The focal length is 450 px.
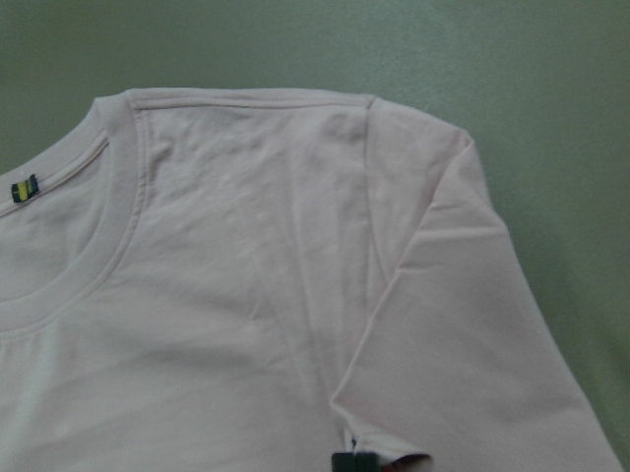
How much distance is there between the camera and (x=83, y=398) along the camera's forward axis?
0.22 metres

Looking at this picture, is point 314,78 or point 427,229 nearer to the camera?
point 427,229

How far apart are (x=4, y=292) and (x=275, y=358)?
0.511ft

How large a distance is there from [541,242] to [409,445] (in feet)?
0.33

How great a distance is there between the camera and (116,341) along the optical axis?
0.23 metres

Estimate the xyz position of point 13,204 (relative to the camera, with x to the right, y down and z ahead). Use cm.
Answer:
(-17.0, -1.7, 25.4)

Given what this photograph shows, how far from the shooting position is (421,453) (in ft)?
0.58

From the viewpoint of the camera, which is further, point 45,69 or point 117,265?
point 45,69

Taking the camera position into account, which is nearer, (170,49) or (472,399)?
(472,399)

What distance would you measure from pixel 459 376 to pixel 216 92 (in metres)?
0.18

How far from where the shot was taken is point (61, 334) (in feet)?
0.76

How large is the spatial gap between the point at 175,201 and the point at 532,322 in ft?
0.57

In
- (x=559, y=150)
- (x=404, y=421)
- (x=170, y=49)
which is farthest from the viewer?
(x=170, y=49)

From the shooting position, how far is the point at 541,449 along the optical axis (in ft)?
0.57

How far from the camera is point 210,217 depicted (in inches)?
8.99

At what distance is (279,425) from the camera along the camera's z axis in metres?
0.20

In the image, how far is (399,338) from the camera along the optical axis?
0.616 feet

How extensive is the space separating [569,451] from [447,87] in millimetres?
163

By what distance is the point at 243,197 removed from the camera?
8.92 inches

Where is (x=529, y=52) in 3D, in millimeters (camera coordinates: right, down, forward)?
(100, -85, 213)

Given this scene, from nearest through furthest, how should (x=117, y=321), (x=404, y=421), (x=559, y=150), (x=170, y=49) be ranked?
(x=404, y=421)
(x=559, y=150)
(x=117, y=321)
(x=170, y=49)

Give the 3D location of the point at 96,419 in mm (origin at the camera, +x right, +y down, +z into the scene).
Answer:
(-107, 90, 221)

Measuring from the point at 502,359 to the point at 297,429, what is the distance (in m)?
0.09
